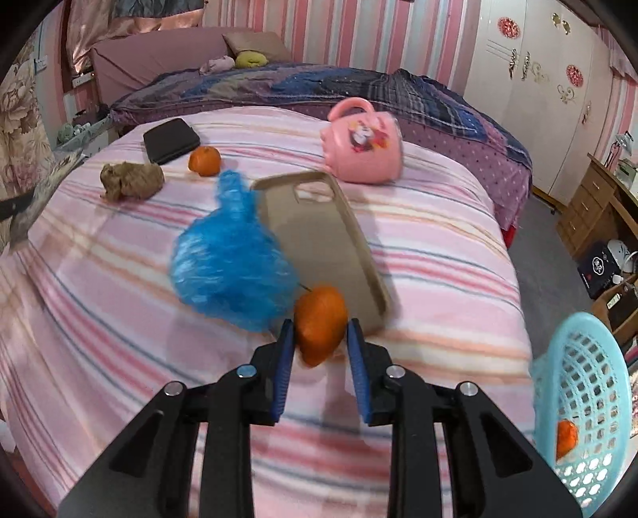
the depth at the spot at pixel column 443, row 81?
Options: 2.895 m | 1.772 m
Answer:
1.772 m
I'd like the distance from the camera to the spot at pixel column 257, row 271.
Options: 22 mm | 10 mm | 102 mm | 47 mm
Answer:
102 mm
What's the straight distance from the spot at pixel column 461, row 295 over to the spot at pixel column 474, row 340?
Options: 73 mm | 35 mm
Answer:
35 mm
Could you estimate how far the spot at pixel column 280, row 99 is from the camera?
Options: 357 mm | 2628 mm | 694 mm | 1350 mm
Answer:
694 mm
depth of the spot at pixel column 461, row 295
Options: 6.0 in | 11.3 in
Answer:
6.0 in
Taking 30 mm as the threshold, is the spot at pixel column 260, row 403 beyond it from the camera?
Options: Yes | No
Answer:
Yes
